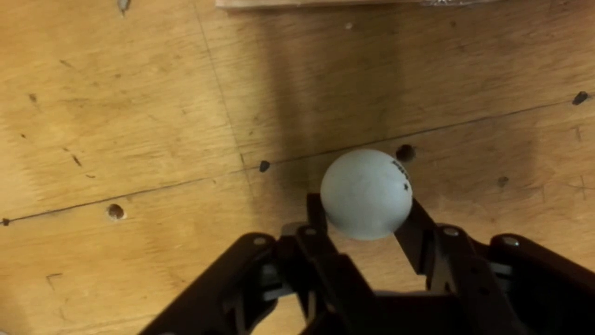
Question: Guess how far the spot at pixel (x=439, y=120) is from the lens.
Answer: The spot at pixel (x=439, y=120) sits about 16.0 centimetres away.

Question: How far does the camera sit from the ball at (x=365, y=193)?
Answer: 14.3 centimetres from the camera.

Question: What distance separates the spot at pixel (x=14, y=287) from the camera?
Answer: Close to 21.6 centimetres.

Question: Is the spot at pixel (x=383, y=192) at a shallower depth than the spot at pixel (x=285, y=125)? (Y/N)
Answer: Y

